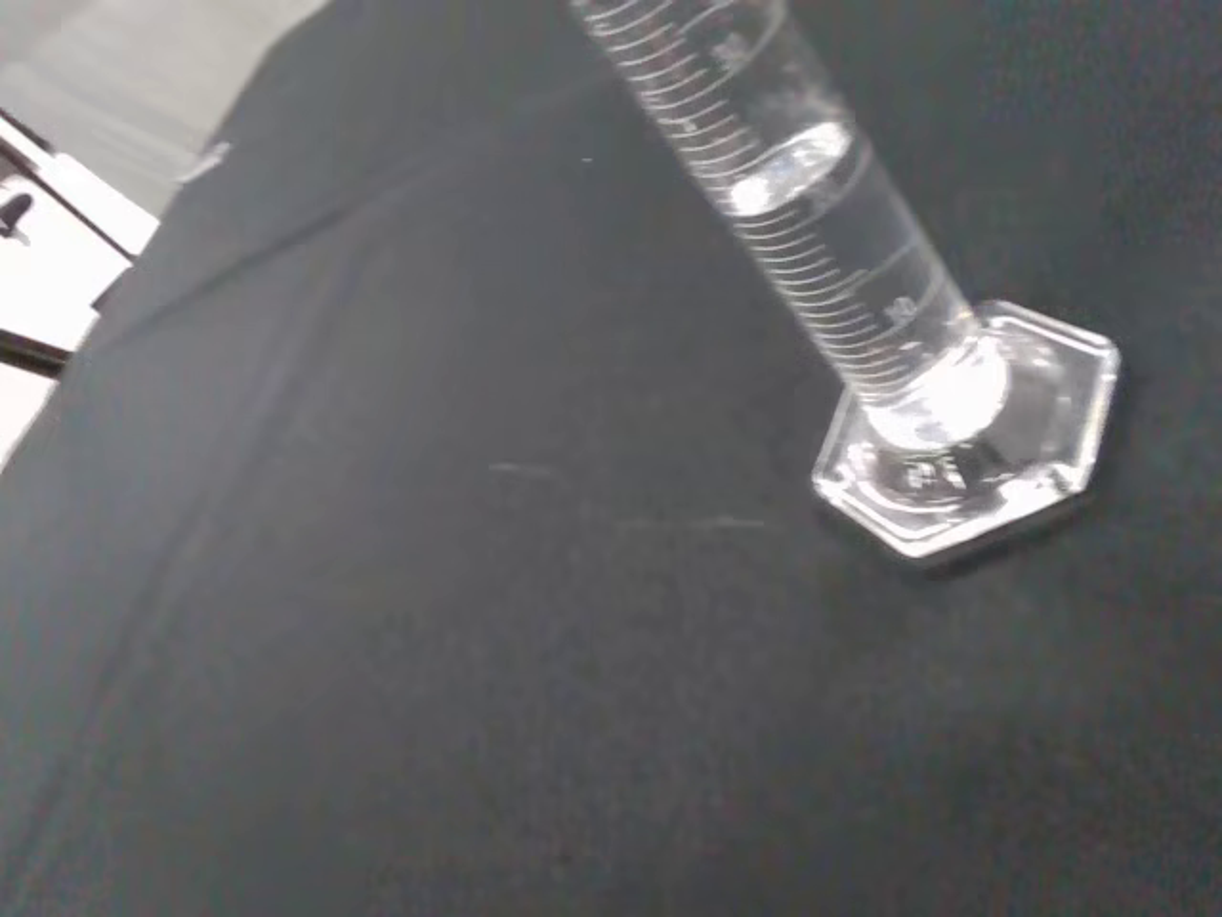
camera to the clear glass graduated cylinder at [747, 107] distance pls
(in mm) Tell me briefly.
About 182 mm.
